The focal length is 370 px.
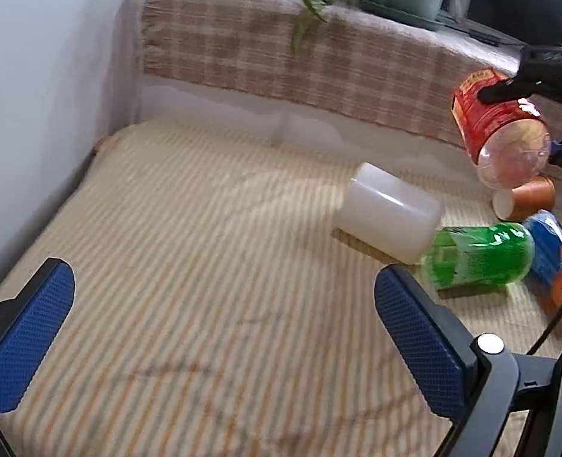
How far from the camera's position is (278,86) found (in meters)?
0.456

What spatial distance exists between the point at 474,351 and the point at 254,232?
0.960ft

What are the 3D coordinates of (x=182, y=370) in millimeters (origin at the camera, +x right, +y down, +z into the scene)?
(-64, 102, 237)

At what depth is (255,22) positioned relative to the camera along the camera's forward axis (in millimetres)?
405

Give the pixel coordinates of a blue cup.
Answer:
[547,243]

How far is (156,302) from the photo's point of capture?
0.274 m

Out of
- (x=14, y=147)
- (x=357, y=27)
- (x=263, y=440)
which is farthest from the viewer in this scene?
(x=357, y=27)

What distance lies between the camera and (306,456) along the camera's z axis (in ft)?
0.682

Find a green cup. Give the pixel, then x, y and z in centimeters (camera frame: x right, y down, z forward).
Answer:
(482, 255), at (19.6, 3.4, 31.8)

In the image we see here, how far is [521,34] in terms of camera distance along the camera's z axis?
962 mm

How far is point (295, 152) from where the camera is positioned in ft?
1.628

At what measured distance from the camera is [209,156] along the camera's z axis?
44.5 cm

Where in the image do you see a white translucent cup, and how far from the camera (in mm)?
(389,210), 336 mm

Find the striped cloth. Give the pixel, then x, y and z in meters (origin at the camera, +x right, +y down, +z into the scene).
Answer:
(190,321), at (-0.067, 0.073, 0.271)

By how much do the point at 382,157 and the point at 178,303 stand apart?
0.359 metres

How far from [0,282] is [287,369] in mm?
317

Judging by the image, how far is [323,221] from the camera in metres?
0.396

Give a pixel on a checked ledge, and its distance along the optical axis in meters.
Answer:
(279, 53), 0.427 meters

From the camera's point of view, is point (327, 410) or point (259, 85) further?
point (259, 85)

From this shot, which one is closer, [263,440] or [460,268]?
[263,440]

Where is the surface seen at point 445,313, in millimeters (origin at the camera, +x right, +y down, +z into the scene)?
(44, 24, 89)

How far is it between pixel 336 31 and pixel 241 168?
0.209 meters
